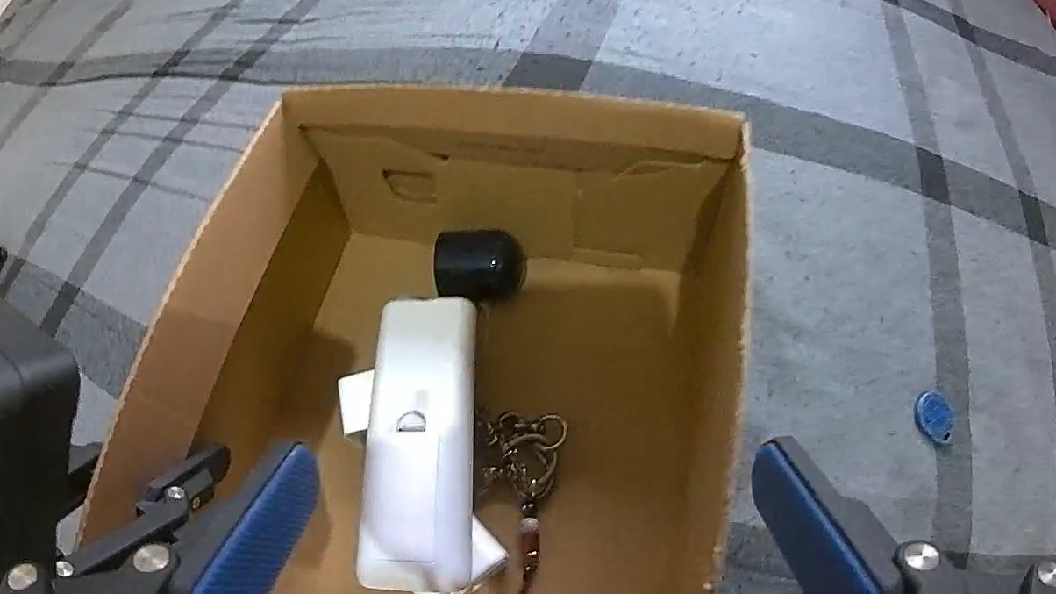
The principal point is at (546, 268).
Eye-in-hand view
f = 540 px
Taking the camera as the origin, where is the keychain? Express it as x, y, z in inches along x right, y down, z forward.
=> (-0.3, 3.0, 9.6)
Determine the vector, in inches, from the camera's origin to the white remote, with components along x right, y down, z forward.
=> (-1.9, 2.3, 8.2)
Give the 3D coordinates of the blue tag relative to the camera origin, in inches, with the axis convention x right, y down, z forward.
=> (8.7, 2.7, 9.4)
